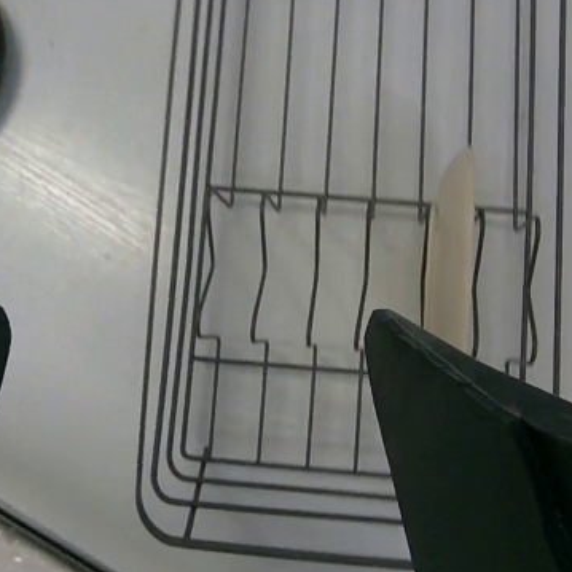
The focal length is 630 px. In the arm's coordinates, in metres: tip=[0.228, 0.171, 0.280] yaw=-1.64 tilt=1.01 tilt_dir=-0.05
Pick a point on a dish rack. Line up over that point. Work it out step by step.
Dish rack: at (383, 16)
Where the gripper would land: (212, 328)
Offset right in the picture ≈ 0.117 m
Offset up in the picture ≈ 0.215 m
Picture right, in the arm's axes = (cos(yaw), sin(yaw)) = (cos(-1.64), sin(-1.64)) = (-0.069, -0.998)
Picture up, in the arm's axes = (-sin(yaw), cos(yaw)) = (0.998, -0.069)
Move = offset right × picture right + offset up × picture up = 0.117 × (-0.069, -0.998) + 0.215 × (0.998, -0.069) = (0.206, -0.132) m
Target = tip + move = (0.228, 0.171) + (0.206, -0.132) = (0.434, 0.039) m
Distance to move = √(0.206² + (-0.132)²) = 0.245 m
Lined up before the move (within 0.02 m)? 0.245 ≥ 0.02, so no
